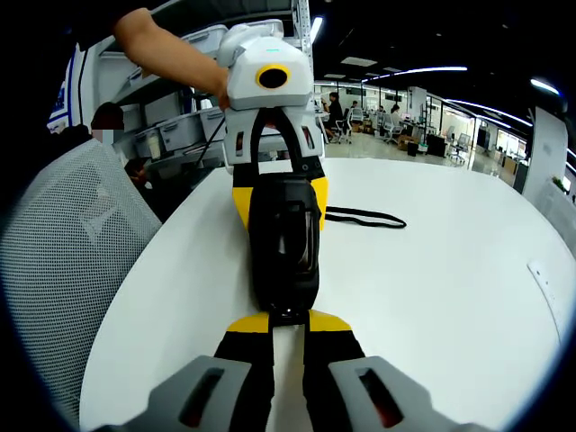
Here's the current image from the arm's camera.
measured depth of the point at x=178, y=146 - 1.085 m
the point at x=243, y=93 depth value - 0.125 m
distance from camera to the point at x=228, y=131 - 0.156 m
